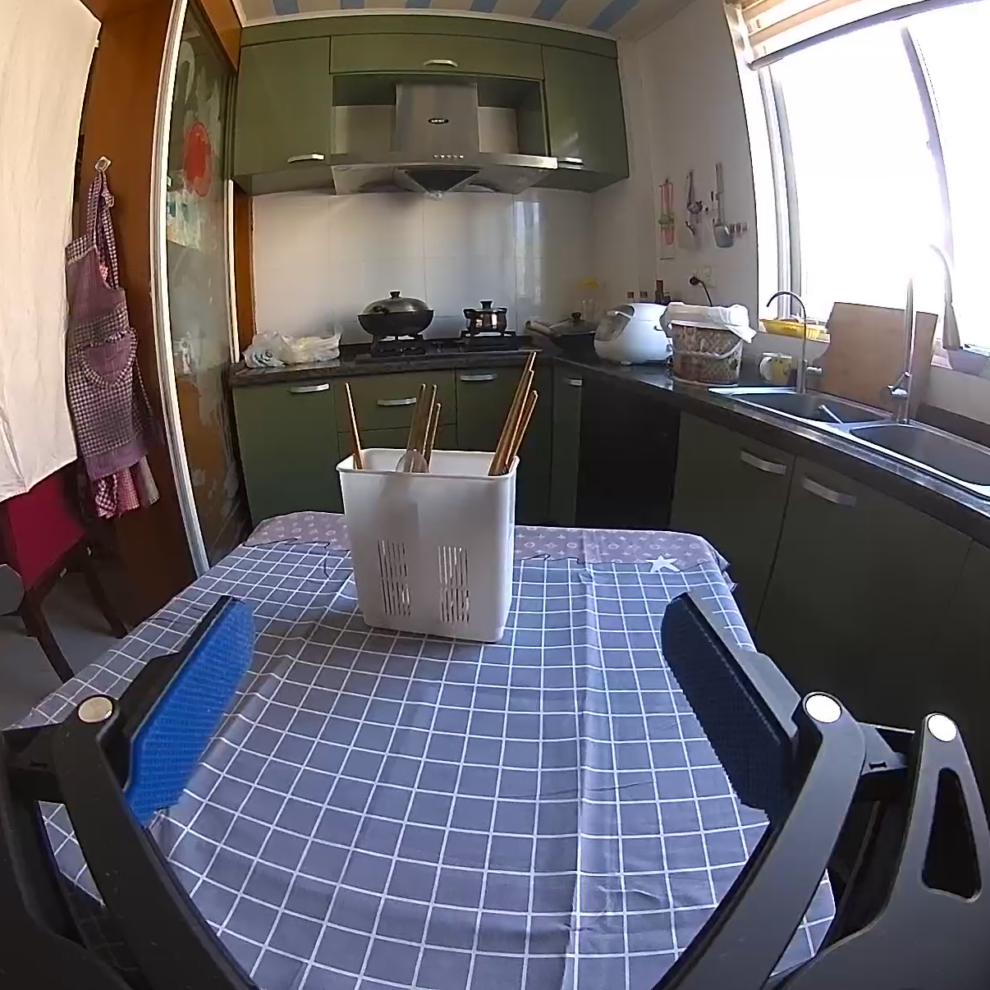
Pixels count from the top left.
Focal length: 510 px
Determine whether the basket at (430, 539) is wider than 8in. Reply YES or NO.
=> NO
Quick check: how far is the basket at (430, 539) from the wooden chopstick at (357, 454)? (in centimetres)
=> My estimate is 10.4cm.
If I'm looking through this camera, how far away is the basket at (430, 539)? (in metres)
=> Around 0.405m.
